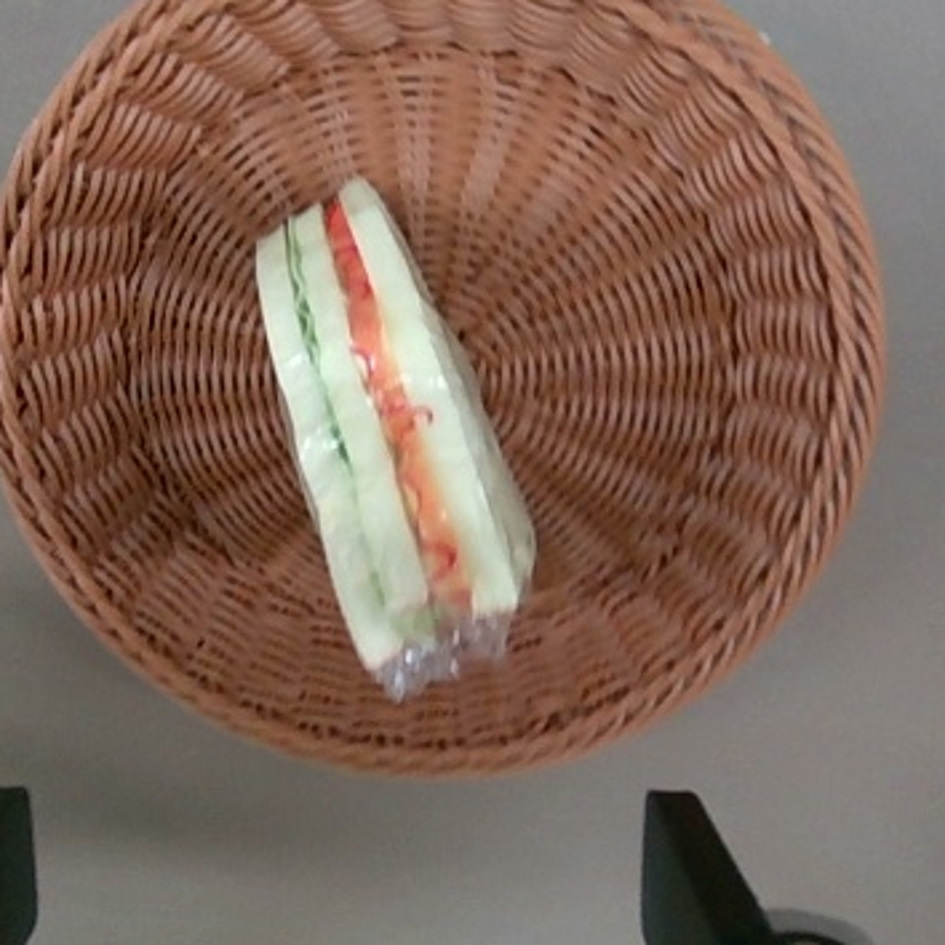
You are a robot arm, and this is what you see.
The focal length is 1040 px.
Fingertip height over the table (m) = 0.243
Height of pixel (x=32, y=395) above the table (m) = 0.048
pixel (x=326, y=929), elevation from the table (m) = 0.000
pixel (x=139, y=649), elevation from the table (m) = 0.055
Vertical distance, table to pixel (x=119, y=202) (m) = 0.027
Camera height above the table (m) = 0.376
